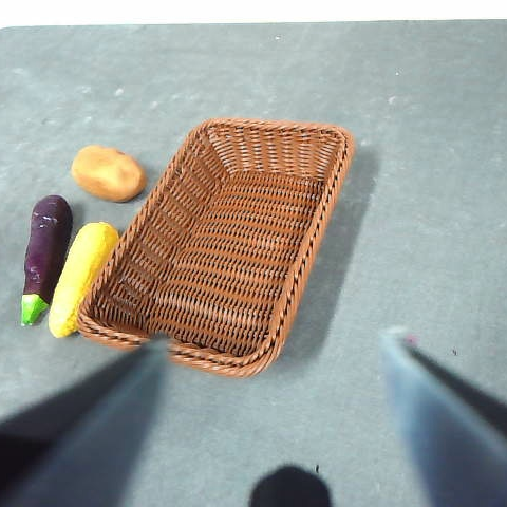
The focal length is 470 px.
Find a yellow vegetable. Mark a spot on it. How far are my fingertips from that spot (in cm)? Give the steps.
Where the fingertips would meet: at (284, 343), depth ≈ 13.4 cm
Yellow vegetable: at (97, 238), depth ≈ 49.6 cm
Forward = object depth - fingertip depth = 49.6 - 13.4 = 36.2 cm
Right of the fingertips ≈ -19.4 cm
Down from the fingertips ≈ -4.0 cm
Straight-line distance = sqrt(forward^2 + right^2 + down^2) = sqrt(36.2^2 + (-19.4)^2 + (-4.0)^2) = 41.3 cm
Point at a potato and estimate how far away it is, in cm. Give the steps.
Pixel: (104, 171)
Opposite edges: (75, 157), (142, 190)
Apparent size = sqrt((142 - 75)^2 + (190 - 157)^2) = 75 px
Physical size ≈ 8.4 cm
Distance = focal length * physical size / apparent size = 470 * 8.4 / 75 = 52.6 cm
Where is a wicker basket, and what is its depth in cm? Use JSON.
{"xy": [209, 266], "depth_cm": 48.1}
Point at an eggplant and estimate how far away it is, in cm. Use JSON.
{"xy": [52, 216], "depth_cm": 53.5}
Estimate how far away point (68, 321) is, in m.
0.460
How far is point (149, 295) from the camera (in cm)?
46.4
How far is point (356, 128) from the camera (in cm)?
58.4
